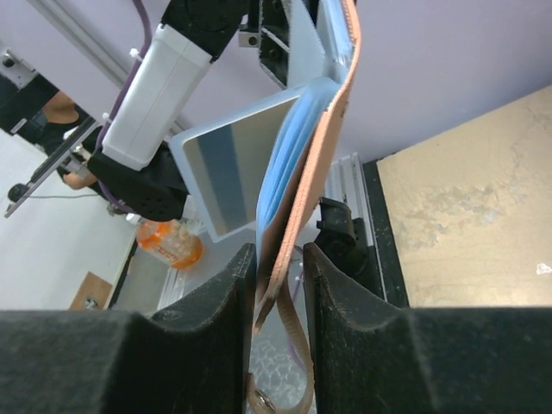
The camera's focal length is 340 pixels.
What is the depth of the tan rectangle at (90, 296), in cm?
255.0
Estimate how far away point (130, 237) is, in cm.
304.0
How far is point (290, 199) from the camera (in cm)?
12.1
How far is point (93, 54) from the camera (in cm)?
61.1
